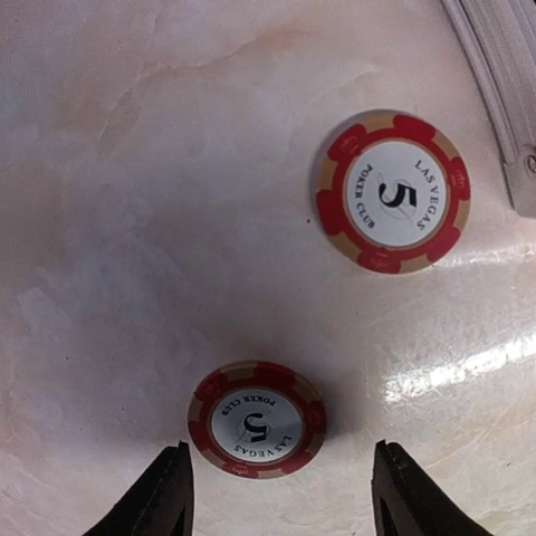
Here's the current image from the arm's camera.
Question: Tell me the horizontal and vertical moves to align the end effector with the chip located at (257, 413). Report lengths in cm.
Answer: 0.7 centimeters to the left; 0.5 centimeters up.

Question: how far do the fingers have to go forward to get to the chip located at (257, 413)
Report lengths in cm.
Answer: 1.4 centimeters.

